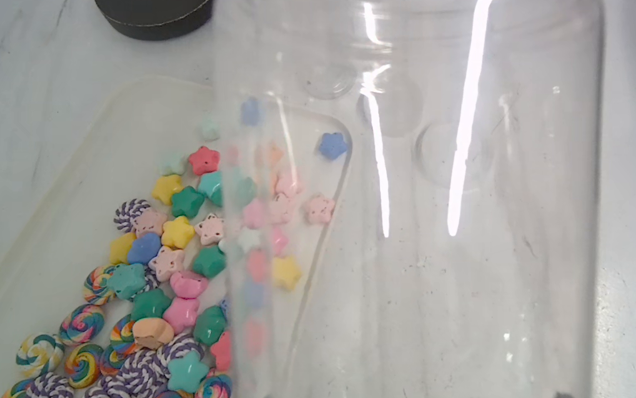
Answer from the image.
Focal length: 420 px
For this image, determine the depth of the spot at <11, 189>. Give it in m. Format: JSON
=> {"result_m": 0.396}
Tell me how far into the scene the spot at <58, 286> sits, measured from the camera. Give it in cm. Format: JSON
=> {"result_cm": 35.3}
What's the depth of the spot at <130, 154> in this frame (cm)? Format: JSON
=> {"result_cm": 39.1}
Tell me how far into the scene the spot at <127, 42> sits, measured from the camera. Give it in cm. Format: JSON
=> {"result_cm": 44.7}
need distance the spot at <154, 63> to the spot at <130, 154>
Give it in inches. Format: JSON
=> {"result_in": 3.7}
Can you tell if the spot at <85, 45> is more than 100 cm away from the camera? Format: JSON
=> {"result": false}
